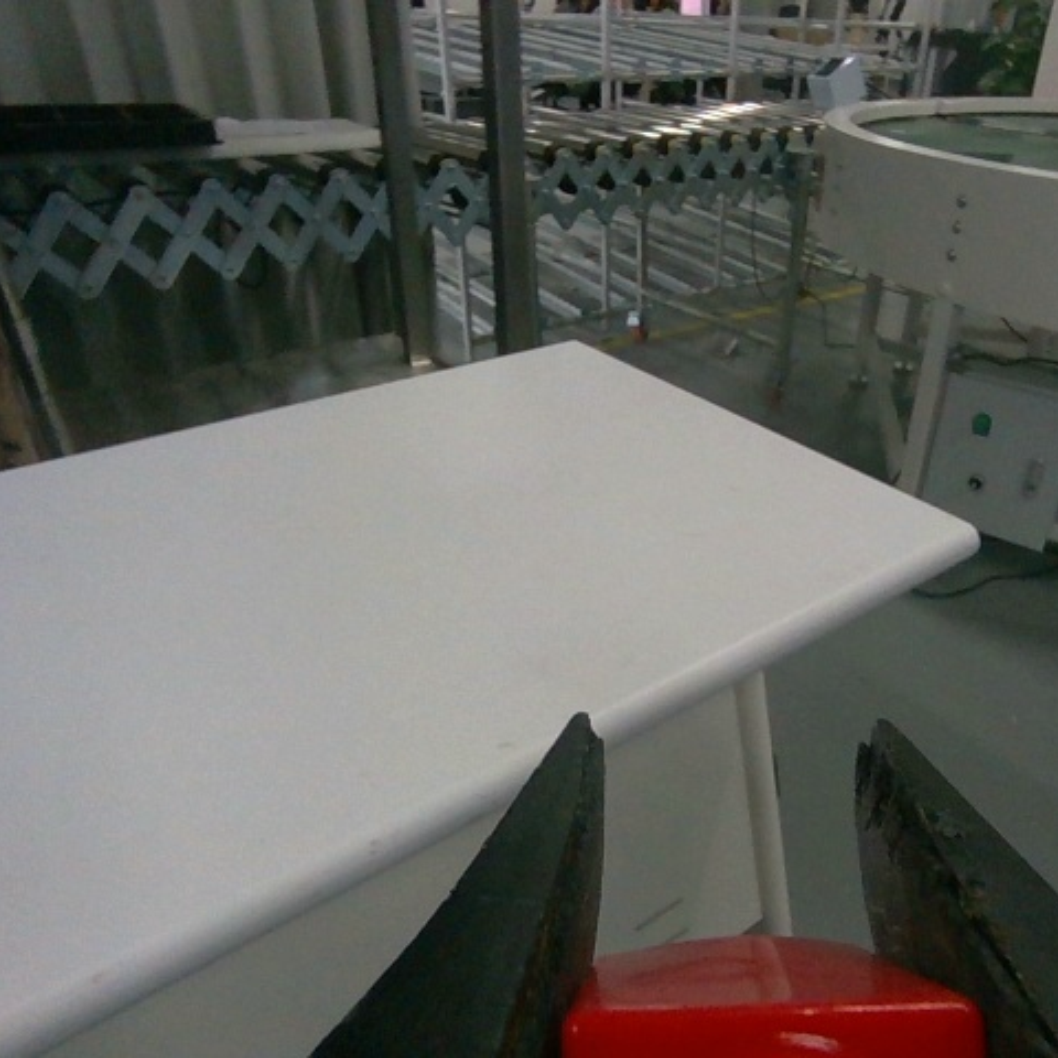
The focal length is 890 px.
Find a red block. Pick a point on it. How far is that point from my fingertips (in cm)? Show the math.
Where the fingertips would meet: at (718, 754), depth ≈ 10.1 cm
Red block: at (774, 1017), depth ≈ 6.5 cm
Forward = object depth - fingertip depth = 6.5 - 10.1 = -3.6 cm
Right of the fingertips ≈ 0.1 cm
Down from the fingertips ≈ 1.1 cm
Total distance = √(forward² + right² + down²) = √((-3.6)² + 0.1² + 1.1²) = 3.8 cm
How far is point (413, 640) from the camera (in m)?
0.498
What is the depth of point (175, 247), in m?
1.526
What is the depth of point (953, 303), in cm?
157.8
